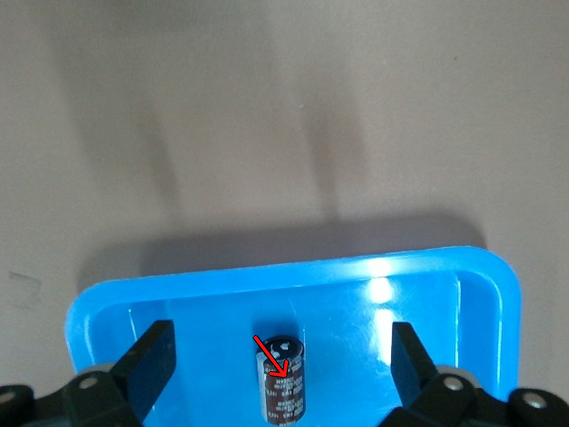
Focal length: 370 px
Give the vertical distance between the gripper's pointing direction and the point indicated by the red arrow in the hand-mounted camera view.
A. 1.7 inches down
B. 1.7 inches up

A. 1.7 inches down

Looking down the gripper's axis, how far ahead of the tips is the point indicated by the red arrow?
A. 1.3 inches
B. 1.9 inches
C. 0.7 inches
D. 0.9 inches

B. 1.9 inches

